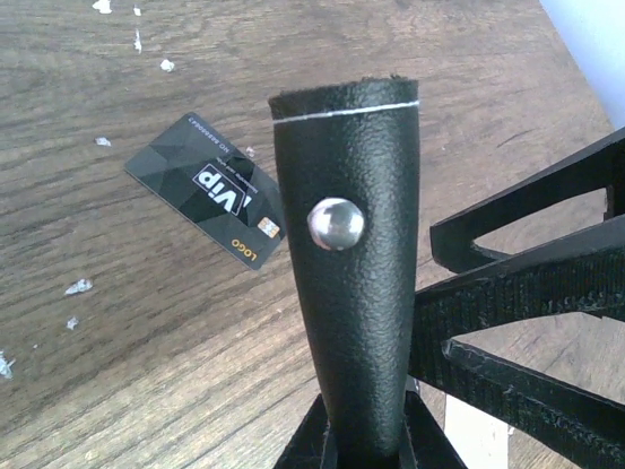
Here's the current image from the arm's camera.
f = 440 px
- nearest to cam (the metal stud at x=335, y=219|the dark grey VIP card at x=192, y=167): metal stud
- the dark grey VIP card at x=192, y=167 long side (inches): 3.3
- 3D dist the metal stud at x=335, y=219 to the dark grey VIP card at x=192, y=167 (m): 0.211
